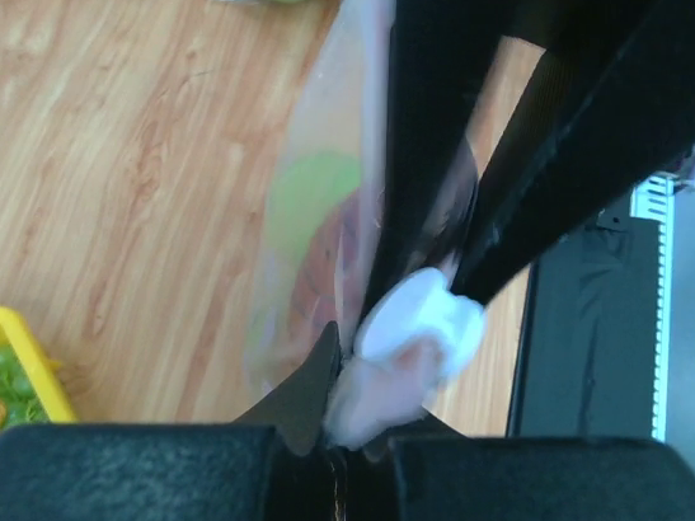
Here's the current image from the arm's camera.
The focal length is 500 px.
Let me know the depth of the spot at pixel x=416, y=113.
The distance between the lens and the spot at pixel x=416, y=113 is 2.5 inches.

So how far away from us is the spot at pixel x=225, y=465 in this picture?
The distance between the camera and the spot at pixel x=225, y=465 comes out to 1.3 inches.

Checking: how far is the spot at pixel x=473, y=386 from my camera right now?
From the viewpoint of this photo, the spot at pixel x=473, y=386 is 16.8 inches away.

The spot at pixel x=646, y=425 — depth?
From the lens, the spot at pixel x=646, y=425 is about 16.8 inches away.

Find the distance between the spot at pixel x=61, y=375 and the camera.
The scene depth at the spot at pixel x=61, y=375 is 15.6 inches.

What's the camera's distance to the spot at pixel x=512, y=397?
The picture puts the spot at pixel x=512, y=397 at a depth of 16.9 inches.

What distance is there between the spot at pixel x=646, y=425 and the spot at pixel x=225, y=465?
As the crow flies, the spot at pixel x=646, y=425 to the spot at pixel x=225, y=465 is 19.5 inches.

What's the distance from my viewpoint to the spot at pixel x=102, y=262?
Relative to the camera, the spot at pixel x=102, y=262 sits at a depth of 16.8 inches.

